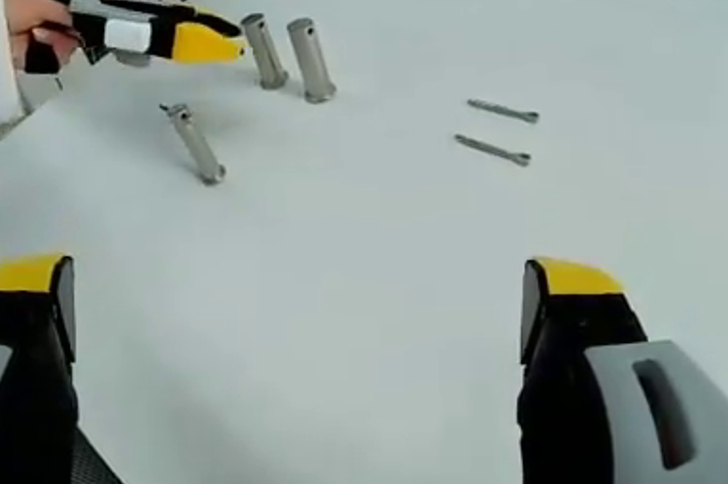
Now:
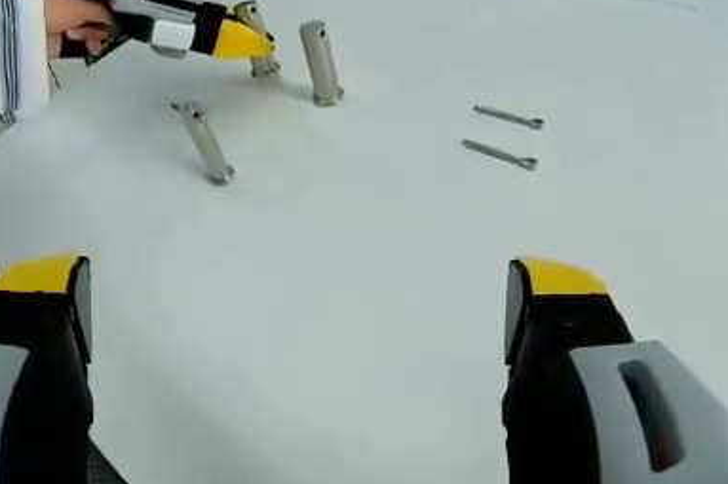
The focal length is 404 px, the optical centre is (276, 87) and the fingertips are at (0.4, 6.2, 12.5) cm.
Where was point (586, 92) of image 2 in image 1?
[583, 82]
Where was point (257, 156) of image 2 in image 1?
[249, 156]
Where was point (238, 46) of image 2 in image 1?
[199, 48]
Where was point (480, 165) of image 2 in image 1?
[473, 161]
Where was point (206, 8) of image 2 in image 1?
[171, 10]
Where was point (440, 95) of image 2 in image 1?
[434, 90]
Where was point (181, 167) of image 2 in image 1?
[173, 168]
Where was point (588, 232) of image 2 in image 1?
[582, 229]
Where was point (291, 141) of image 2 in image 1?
[284, 139]
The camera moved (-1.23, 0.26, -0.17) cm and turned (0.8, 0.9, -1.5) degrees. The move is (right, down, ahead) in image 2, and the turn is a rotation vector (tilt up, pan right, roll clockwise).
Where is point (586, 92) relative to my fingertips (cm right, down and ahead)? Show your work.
In image 1: (583, 82)
Lens distortion: too large to triangulate
Estimated depth ~ 24.0 cm
Right of the camera ~ 23.4 cm
Down from the camera ~ 0.4 cm
From the fingertips = (right, down, depth) - fingertips = (23.4, 0.4, 24.0) - (0.4, 6.2, 12.5) = (23.0, -5.8, 11.5) cm
Between the fingers? no
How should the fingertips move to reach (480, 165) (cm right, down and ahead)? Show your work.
In image 1: (473, 161)
Lens distortion: too large to triangulate
Estimated depth ~ 22.4 cm
Right of the camera ~ 12.6 cm
Down from the camera ~ 4.9 cm
From the fingertips = (right, down, depth) - fingertips = (12.6, 4.9, 22.4) - (0.4, 6.2, 12.5) = (12.2, -1.3, 9.9) cm
Between the fingers? no
